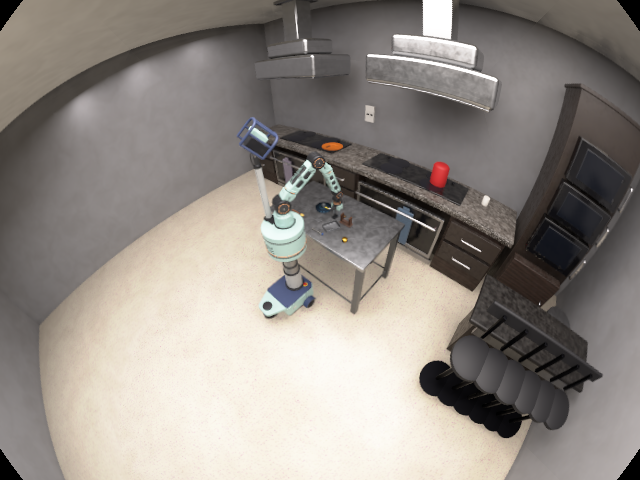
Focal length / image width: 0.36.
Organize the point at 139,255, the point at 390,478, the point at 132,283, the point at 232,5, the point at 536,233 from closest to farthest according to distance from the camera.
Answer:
the point at 390,478 → the point at 536,233 → the point at 232,5 → the point at 132,283 → the point at 139,255

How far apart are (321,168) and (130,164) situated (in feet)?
11.046

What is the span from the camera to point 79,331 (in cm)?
193.5

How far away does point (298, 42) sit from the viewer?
6.367 ft

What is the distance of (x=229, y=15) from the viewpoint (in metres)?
1.934

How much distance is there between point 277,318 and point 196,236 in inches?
78.73

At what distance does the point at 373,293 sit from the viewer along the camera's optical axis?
2.479 metres

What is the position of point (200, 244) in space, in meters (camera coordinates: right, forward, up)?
(-1.803, 3.154, -0.068)

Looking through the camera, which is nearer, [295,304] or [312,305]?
[295,304]

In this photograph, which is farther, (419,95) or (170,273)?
(170,273)

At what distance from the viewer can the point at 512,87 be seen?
4.693 ft

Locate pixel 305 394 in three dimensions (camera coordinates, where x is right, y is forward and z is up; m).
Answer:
(-0.130, 1.741, -1.385)

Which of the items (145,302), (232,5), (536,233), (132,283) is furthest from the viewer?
(132,283)

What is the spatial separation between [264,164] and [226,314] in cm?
278.4

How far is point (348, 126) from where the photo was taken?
336.8cm

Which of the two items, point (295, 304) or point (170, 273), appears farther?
point (170, 273)

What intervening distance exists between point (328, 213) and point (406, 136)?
1.717 meters

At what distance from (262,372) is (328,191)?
1.986m

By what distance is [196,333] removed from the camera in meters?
2.161

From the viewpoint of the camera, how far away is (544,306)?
6.570 feet

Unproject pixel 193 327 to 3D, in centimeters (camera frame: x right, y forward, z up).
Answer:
(-143.6, 221.2, -99.3)

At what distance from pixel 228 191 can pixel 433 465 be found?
501.1 cm

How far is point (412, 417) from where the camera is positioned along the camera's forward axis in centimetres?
149.7
